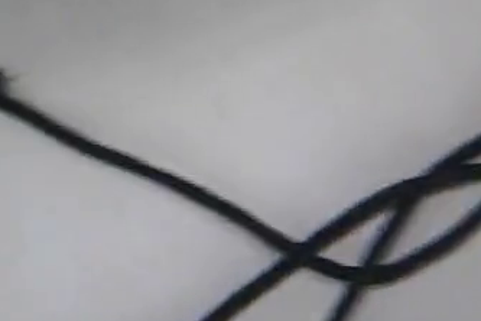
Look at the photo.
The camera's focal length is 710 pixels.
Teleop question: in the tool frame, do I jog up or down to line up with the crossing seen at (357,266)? Down
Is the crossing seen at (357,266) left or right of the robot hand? Right
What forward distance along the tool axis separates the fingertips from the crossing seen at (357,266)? 147 millimetres
